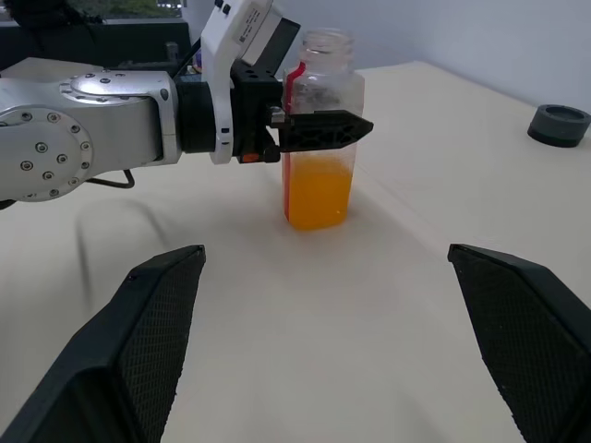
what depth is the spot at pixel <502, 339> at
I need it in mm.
Approx. 78 millimetres
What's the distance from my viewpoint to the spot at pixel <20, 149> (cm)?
Approx. 19.4 centimetres
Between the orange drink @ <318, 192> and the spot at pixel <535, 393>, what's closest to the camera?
The spot at pixel <535, 393>
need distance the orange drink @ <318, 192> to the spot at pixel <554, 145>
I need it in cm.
Approx. 36.3 centimetres
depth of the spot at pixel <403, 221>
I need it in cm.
Approx. 33.7 centimetres
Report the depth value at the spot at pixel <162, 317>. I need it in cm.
Approx. 7.3 centimetres
